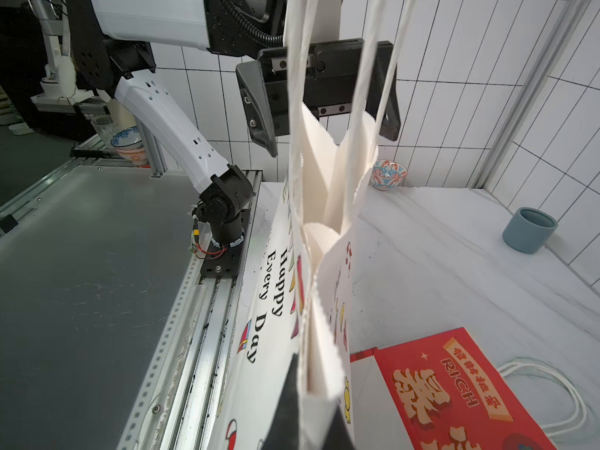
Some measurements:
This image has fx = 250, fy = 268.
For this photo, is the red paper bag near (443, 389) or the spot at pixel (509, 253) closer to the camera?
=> The closer one is the red paper bag near (443, 389).
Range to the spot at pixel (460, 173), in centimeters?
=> The depth is 79.3cm.
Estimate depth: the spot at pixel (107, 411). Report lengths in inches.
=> That's 12.5in.
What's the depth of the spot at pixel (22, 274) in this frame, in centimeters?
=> Depth: 46.0cm.
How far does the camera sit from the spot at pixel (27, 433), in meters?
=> That's 0.298m.
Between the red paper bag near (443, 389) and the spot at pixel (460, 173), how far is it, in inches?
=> Estimated: 26.1in.
